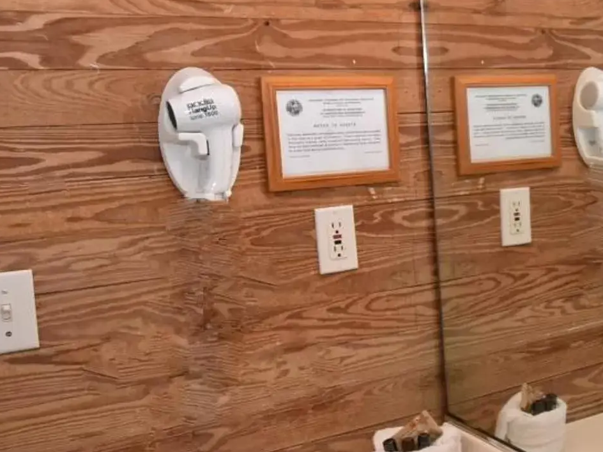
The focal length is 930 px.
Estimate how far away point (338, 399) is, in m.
1.323
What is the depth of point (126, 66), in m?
1.143
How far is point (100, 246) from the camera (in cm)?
113.9
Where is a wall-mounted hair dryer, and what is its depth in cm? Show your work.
Position in the image: (200, 134)
Endpoints: (193, 69), (208, 200)
Size in the image = √((208 - 193)² + (200 - 69)²) = 132 px
Real size ≈ 16.3 cm
Distance from the camera = focal length · real size / size in the image = 930 · 16.3 / 132 = 114.8 cm
